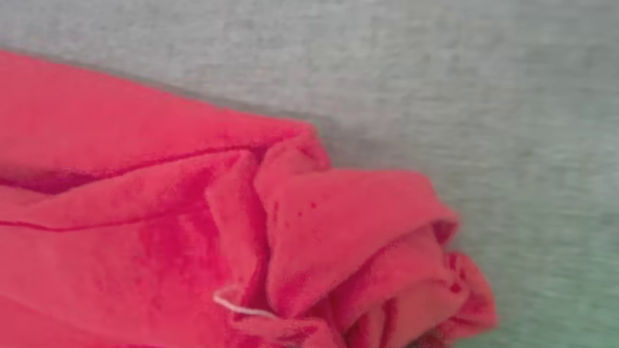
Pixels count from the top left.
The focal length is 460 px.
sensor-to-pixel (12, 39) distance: 16.5 cm.
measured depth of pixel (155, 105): 12.6 cm.
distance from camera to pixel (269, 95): 11.8 cm.
